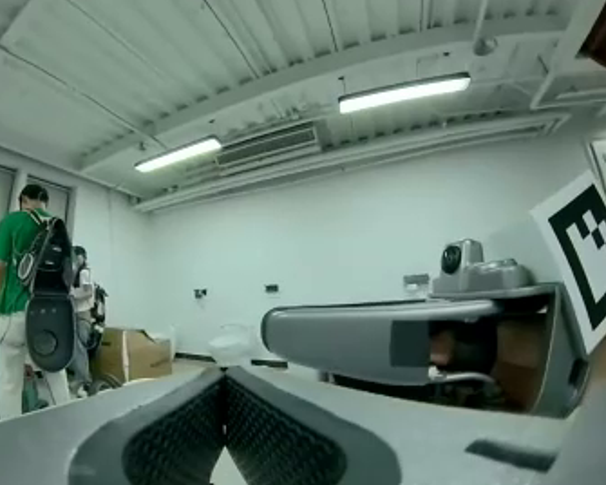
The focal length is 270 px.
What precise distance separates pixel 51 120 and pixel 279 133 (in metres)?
2.608

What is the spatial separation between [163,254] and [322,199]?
269.2 centimetres

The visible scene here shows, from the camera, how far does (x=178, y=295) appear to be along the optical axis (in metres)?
3.961

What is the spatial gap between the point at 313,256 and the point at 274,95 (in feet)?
6.842

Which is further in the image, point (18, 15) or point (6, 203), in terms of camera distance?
point (6, 203)

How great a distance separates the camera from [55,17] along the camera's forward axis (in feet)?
3.332

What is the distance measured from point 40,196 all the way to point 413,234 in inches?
149.90

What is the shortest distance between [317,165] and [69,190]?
11.399 feet

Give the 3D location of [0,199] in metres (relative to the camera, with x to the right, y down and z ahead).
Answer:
(-3.424, -0.499, 1.897)

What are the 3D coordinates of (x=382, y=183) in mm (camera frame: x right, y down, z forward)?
(1051, -750, 3639)

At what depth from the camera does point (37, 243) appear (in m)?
1.077

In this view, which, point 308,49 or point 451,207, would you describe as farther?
point 451,207

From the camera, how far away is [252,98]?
228.5cm

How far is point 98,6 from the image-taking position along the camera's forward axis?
111.5 cm

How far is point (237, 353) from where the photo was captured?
3.130 m

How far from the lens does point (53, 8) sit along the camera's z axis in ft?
3.115

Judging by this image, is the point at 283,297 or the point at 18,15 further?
the point at 283,297

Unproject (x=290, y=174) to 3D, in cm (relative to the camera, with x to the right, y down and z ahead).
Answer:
(-15.5, -94.9, 381.9)

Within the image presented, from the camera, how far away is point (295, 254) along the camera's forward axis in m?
3.742

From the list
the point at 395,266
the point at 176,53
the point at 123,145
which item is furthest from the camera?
the point at 395,266

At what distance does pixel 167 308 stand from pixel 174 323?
0.272m

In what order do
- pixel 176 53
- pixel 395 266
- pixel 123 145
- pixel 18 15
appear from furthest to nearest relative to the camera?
pixel 395 266 > pixel 123 145 > pixel 176 53 > pixel 18 15

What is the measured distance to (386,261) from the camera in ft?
11.570
